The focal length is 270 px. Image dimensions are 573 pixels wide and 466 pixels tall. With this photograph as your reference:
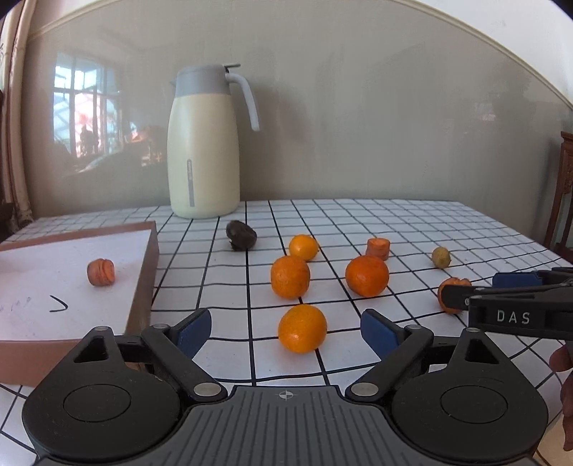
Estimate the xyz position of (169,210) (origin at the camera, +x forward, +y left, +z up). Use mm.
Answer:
(494, 231, 73)

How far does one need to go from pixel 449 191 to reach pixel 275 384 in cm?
72.4

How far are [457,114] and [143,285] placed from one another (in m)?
0.806

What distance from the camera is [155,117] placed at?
1.601 feet

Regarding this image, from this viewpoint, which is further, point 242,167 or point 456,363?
point 242,167

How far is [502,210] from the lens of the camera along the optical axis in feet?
2.325

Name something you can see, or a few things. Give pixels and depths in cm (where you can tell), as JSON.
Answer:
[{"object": "brown box", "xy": [143, 272]}, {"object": "cream thermos jug", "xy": [203, 143], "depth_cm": 40.0}]

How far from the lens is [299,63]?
1.592 feet

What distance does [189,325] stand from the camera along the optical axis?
0.114 metres

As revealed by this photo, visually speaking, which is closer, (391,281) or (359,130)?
(391,281)

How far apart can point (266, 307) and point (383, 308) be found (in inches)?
4.23

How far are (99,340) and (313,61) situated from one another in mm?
617

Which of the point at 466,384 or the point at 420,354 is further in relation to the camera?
the point at 420,354

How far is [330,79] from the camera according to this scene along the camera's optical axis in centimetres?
50.7

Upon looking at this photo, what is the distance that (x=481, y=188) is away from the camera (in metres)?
0.662

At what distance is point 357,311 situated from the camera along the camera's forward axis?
0.230 metres

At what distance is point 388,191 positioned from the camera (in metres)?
0.628

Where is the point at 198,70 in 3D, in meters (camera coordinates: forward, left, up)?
(0.355, 0.145, 0.293)
